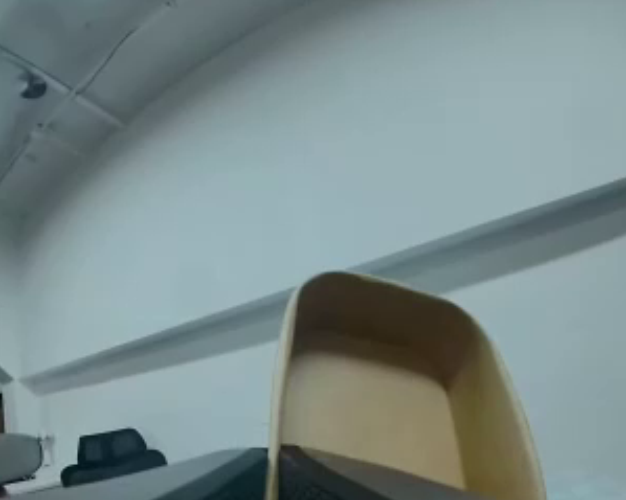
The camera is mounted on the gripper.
1. Estimate how far point (x=256, y=28) lies from point (x=218, y=413) in the physical scene.
2.16 m
2. What's farther from the viewpoint: point (x=5, y=206) or point (x=118, y=360)?
Point (x=5, y=206)
3. Find the depth of point (x=57, y=342).
1.71 m
4. How far is point (x=256, y=28) from where the picture was taken?
1.74 m
5. which one closer to camera, point (x=160, y=28) or point (x=218, y=413)?
Point (x=218, y=413)
6. Tell me how far into the scene point (x=191, y=356) sits, measured from the camera.
1.45 m
